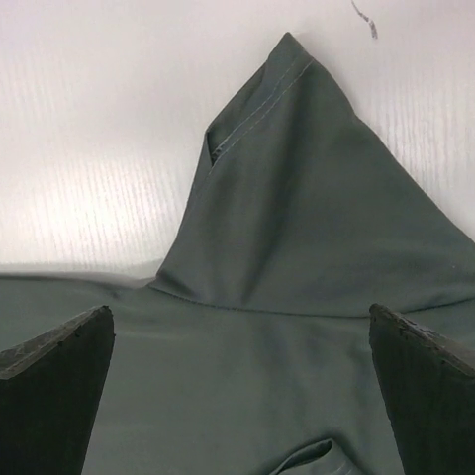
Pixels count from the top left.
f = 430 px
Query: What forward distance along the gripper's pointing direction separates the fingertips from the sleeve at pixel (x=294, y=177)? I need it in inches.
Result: 3.6 inches
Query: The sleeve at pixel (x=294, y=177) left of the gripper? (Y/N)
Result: N
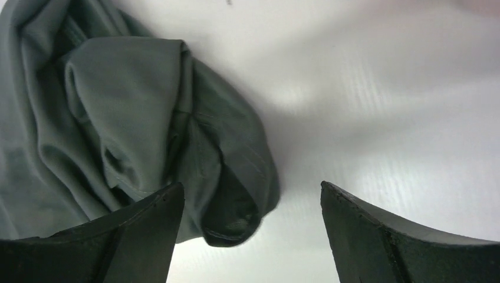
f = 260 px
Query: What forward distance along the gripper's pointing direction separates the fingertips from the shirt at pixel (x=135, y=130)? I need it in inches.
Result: 1.0 inches
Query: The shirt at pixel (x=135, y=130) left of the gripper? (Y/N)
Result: Y
